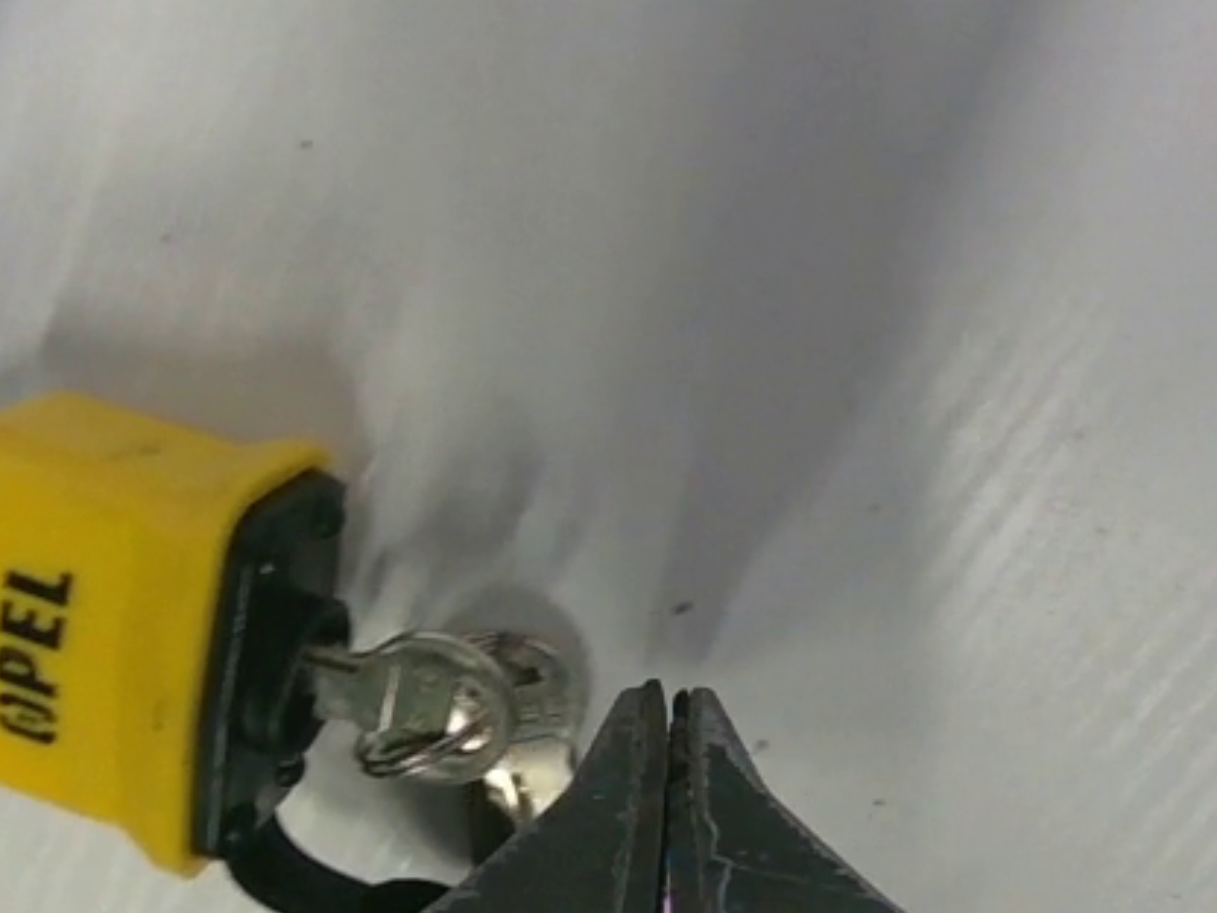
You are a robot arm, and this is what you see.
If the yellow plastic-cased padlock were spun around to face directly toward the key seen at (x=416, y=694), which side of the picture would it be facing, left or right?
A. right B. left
A
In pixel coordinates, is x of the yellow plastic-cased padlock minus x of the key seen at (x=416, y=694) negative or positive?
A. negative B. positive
A
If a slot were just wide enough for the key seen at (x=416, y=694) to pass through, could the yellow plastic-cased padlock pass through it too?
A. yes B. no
B
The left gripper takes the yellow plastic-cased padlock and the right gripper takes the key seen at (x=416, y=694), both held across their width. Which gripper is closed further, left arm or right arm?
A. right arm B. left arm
A
